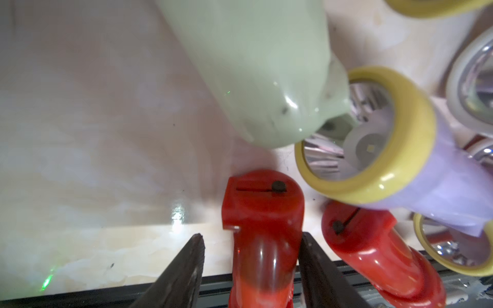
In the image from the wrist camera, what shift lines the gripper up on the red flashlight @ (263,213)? 0.006 m to the right / 0.035 m up
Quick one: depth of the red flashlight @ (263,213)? 0.069 m
